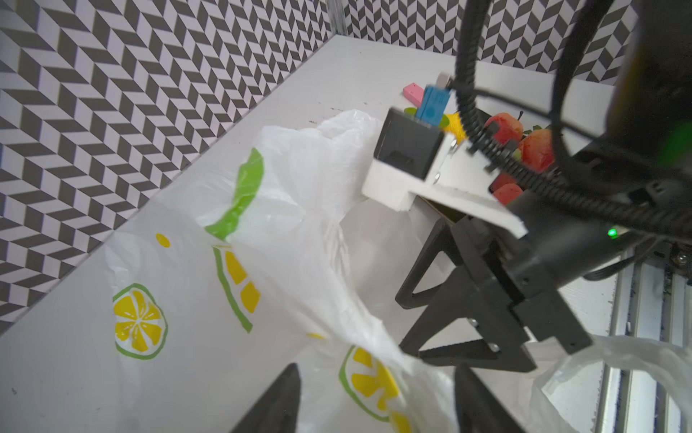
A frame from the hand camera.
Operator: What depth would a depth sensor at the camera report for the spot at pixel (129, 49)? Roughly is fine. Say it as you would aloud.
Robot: Forty centimetres
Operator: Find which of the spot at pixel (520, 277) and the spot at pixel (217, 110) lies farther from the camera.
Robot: The spot at pixel (217, 110)
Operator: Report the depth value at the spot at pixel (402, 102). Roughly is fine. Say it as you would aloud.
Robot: Fifty centimetres
